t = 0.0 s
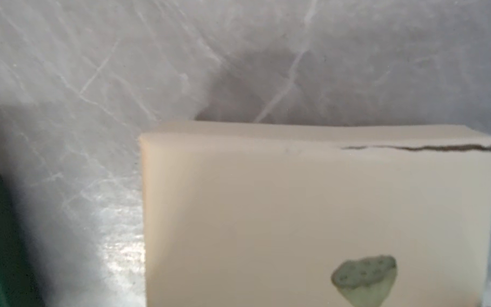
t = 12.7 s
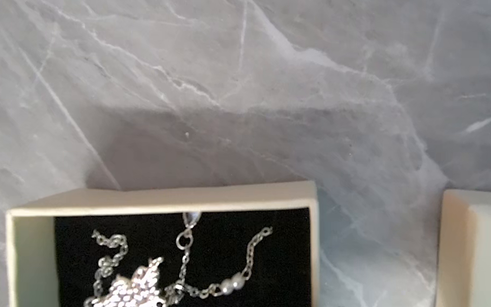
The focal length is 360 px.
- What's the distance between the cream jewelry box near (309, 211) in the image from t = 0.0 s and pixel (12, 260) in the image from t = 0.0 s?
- ~10.3 centimeters
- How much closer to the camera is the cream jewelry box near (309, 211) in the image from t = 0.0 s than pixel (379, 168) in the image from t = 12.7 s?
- 4.5 centimeters
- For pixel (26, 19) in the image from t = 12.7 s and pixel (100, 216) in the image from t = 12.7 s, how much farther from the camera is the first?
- ~2.3 centimeters
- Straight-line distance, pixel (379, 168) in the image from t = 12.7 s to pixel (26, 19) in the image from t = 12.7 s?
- ~13.6 centimeters
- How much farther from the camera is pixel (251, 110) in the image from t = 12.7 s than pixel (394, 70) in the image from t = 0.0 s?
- 2.0 centimeters
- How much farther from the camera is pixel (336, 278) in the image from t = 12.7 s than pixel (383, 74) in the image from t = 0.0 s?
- 2.0 centimeters
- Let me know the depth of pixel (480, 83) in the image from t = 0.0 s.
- ~10.8 centimeters
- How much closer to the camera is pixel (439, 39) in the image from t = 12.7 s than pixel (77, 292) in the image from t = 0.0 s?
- 2.6 centimeters
